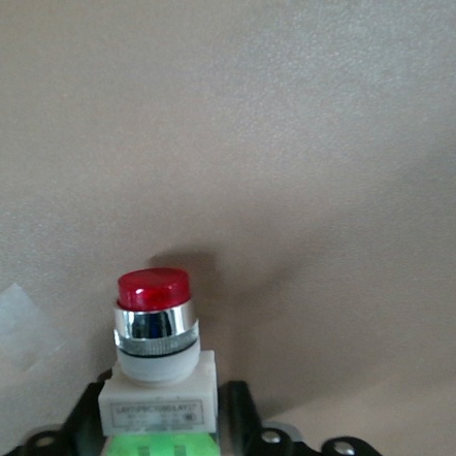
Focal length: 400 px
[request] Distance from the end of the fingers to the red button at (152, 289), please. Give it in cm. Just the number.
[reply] 6.8
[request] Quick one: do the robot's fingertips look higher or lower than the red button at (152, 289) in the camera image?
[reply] lower
